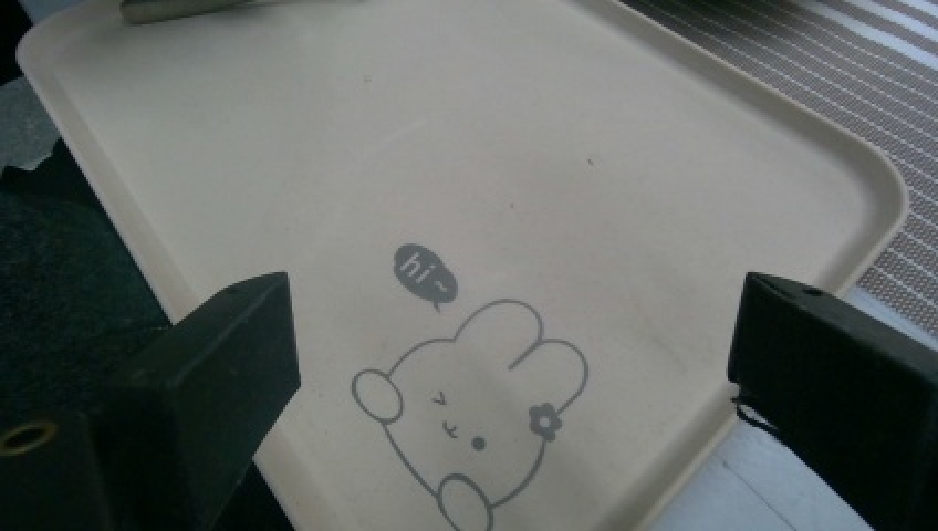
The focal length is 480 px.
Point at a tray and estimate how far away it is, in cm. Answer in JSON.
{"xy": [516, 180], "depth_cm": 21.7}
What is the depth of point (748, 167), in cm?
21.7
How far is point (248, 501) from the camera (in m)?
0.152
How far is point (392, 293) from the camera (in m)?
0.190
